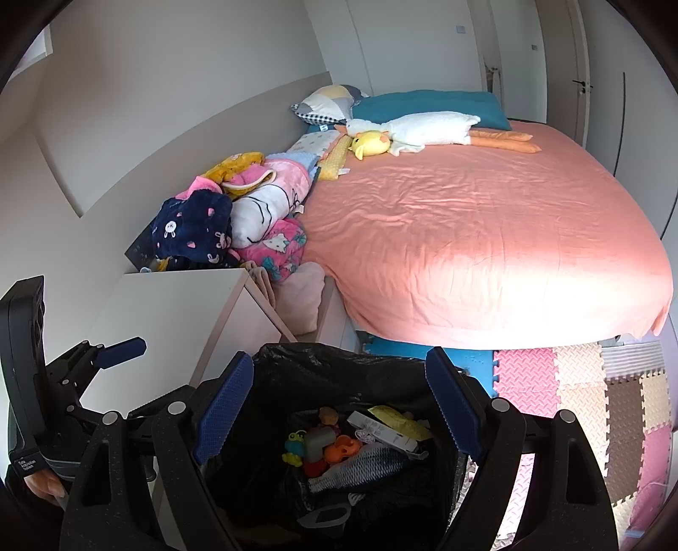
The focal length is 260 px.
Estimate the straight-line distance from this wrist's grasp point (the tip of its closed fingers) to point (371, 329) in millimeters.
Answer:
766

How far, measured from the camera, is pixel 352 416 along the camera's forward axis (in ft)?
1.339

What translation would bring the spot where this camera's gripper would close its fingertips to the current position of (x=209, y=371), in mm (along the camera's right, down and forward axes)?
(-175, 79, 171)

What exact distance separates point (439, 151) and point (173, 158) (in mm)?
1132

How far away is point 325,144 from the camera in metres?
1.201

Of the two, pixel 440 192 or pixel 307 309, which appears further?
pixel 440 192

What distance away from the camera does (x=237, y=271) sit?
1.240ft

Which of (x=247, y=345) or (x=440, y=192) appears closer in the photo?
(x=247, y=345)

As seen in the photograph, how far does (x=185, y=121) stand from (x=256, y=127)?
1.485 feet

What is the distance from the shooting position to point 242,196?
2.370 ft

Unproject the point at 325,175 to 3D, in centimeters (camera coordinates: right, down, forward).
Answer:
(-6.7, -49.2, 109.2)

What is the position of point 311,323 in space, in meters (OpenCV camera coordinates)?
(-0.072, 0.096, 0.643)

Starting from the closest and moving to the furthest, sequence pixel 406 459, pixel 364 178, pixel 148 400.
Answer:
pixel 148 400, pixel 406 459, pixel 364 178

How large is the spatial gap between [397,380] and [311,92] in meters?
2.076

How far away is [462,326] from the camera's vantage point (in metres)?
0.751

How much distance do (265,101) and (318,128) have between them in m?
0.477

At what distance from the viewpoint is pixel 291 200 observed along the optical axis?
2.770ft

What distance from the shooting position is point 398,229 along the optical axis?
0.760 m

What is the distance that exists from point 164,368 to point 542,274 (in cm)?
87.0

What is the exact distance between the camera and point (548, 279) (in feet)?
1.834

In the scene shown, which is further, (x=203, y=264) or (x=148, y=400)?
(x=203, y=264)

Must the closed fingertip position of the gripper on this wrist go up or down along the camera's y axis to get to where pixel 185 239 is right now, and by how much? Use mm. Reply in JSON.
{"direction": "up", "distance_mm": 145}

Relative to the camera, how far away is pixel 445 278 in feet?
2.186

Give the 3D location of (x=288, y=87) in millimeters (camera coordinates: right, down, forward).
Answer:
(-329, -1267, 1284)

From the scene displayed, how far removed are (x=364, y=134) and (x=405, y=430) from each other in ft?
4.171

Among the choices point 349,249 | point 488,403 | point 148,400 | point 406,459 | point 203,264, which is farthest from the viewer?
point 349,249

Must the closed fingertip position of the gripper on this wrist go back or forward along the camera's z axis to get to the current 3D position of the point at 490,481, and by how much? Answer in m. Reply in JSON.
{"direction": "back", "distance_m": 0.087}
